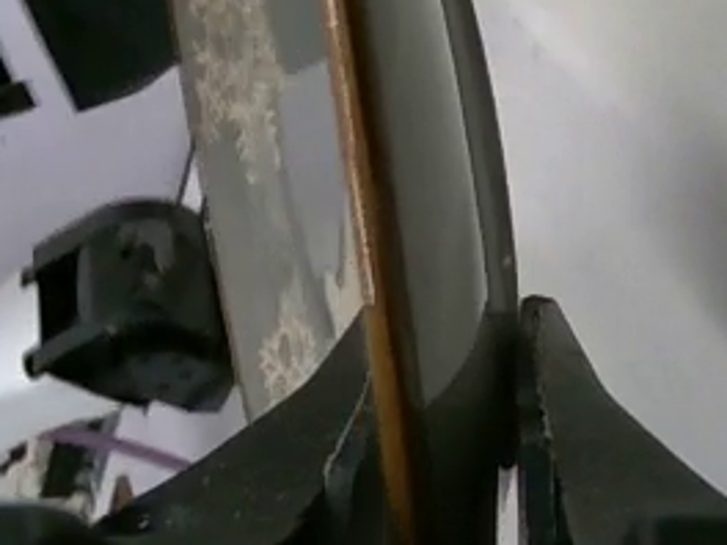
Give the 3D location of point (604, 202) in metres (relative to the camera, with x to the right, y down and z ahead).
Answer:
(0.088, -0.026, 0.387)

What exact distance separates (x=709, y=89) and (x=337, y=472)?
0.29 m

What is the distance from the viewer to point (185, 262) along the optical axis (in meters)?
0.51

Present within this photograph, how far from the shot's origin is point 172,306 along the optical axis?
0.49 m

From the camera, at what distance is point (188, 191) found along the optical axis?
85.7 cm

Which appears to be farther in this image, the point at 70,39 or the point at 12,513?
the point at 70,39

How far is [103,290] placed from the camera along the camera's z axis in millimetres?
492

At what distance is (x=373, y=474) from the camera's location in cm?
9.3

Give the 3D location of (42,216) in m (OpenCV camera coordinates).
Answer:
(-0.236, -0.044, 0.845)

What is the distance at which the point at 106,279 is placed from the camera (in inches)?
19.53

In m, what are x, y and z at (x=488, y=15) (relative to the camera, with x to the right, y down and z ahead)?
(0.056, -0.114, 0.470)

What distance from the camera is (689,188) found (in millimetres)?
345

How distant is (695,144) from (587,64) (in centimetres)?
7.3

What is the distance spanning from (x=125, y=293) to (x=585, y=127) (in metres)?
0.22

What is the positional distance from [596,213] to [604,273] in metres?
0.02

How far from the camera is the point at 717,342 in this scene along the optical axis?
33.0 cm

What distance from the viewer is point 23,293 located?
51.7cm

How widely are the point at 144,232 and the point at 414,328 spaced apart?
16.42 inches

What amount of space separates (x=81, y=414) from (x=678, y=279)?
296 millimetres
